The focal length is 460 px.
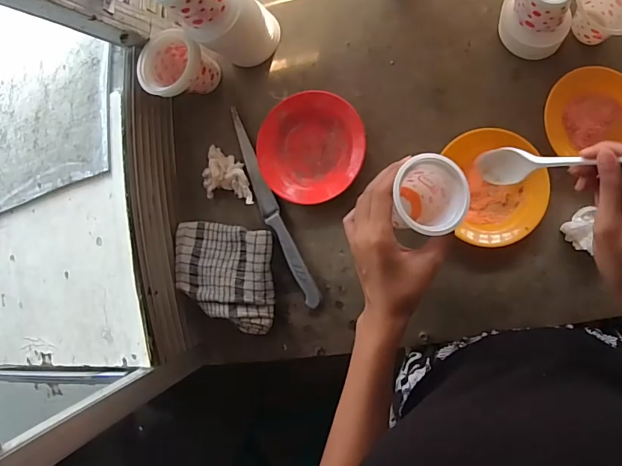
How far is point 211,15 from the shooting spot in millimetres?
402

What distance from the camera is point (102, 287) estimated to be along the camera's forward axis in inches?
19.33

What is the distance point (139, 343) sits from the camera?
47.2 centimetres

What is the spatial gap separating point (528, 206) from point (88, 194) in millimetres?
497

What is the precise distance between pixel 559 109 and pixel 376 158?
0.20 meters

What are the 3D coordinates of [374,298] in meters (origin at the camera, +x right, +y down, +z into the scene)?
(0.056, 0.058, 0.406)

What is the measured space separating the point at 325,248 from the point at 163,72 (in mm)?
282

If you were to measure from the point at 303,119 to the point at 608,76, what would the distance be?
13.52 inches

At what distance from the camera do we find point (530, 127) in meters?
0.44

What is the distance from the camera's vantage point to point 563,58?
430 millimetres

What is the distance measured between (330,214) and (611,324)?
353 mm

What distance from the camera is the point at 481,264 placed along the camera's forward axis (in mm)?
480

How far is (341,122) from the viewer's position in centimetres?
49.7

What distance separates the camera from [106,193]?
0.48m

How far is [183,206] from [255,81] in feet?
0.57

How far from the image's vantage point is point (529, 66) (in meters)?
0.44

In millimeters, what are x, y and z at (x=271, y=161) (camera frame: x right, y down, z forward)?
(-47, -79, 514)

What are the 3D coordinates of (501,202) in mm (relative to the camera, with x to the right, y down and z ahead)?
(200, -34, 458)
